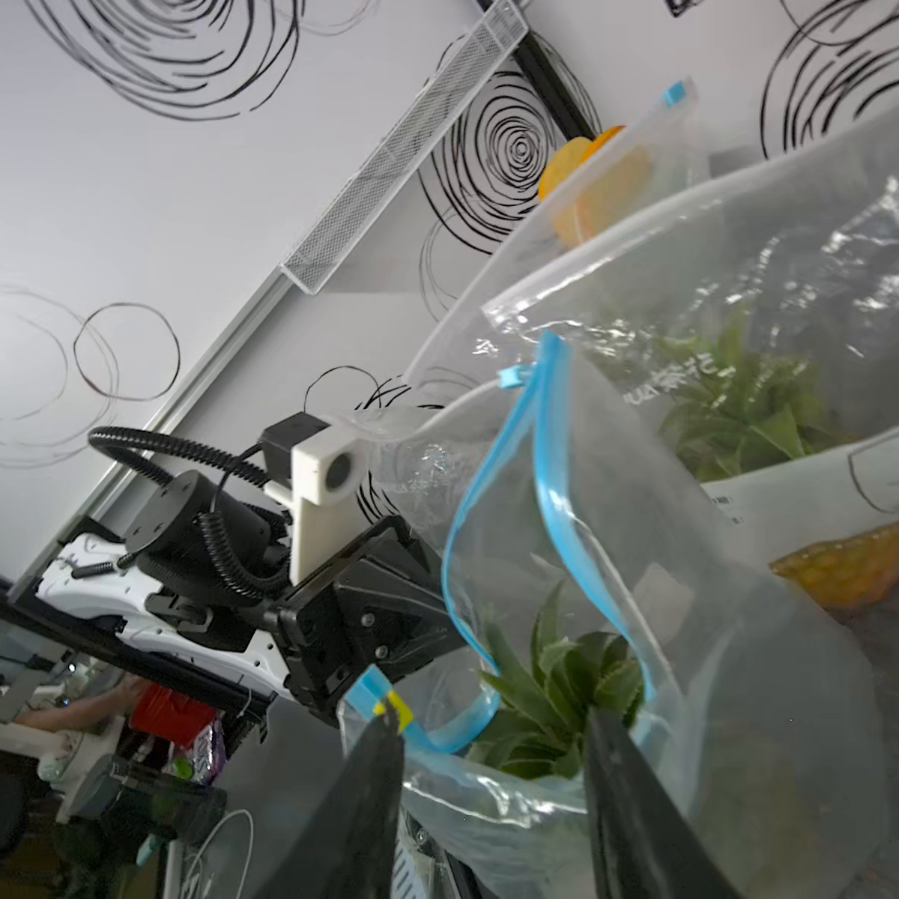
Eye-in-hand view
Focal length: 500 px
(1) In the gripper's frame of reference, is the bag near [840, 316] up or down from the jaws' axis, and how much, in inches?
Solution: 1.5 inches up
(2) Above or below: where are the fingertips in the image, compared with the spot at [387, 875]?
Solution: above
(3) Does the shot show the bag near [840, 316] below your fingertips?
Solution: no
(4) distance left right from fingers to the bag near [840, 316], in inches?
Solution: 5.9 inches to the right
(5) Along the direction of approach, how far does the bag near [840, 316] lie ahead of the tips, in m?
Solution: about 0.159 meters
